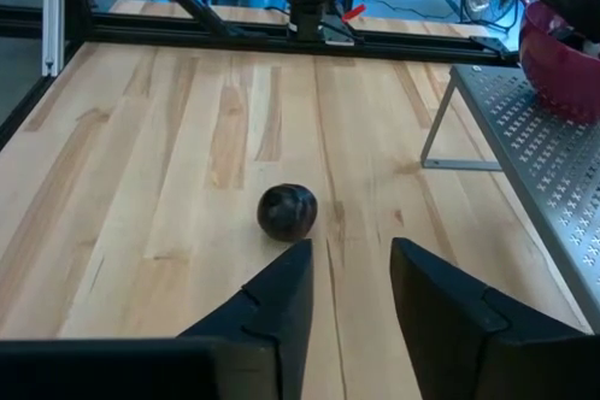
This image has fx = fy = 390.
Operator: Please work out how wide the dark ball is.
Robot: approximately 5.6 cm
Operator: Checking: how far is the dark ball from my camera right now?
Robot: approximately 36.2 cm
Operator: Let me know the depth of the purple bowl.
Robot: approximately 30.3 cm
